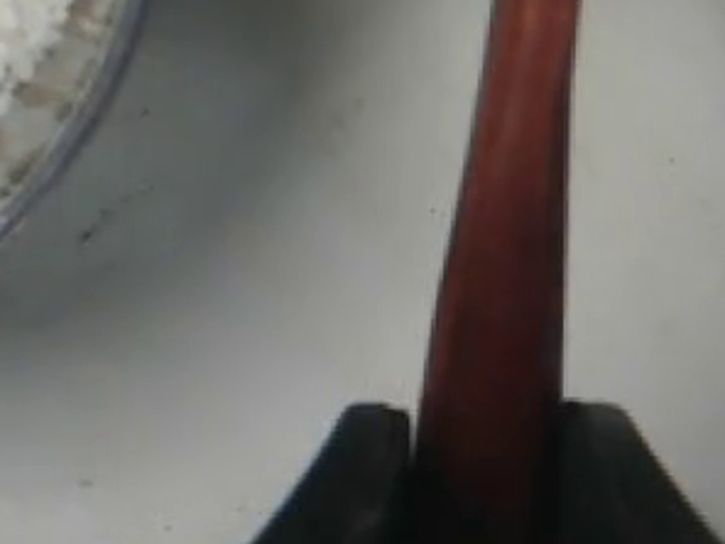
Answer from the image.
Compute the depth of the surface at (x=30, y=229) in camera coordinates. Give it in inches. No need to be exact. approx. 9 in
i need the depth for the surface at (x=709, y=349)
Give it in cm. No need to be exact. approx. 25 cm
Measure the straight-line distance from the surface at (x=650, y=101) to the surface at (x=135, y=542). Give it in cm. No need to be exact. approx. 13 cm
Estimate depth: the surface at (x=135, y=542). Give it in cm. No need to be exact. approx. 25 cm
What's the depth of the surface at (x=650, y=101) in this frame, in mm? approx. 227 mm
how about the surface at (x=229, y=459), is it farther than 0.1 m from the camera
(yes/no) yes
